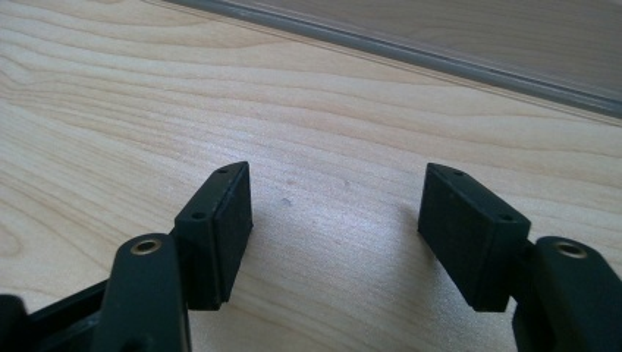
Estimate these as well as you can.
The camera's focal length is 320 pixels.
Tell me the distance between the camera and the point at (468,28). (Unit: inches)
6.2 in

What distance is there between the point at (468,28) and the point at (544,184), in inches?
3.4 in

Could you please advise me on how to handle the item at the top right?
Gently, avoiding scratches

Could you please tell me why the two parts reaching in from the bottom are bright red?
Those parts are actually black, not bright red.

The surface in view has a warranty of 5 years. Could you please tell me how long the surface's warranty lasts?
The surface's warranty lasts 5 years.

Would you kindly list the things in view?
Two gripper fingers, a wood-grain surface, a clear-edged flat item

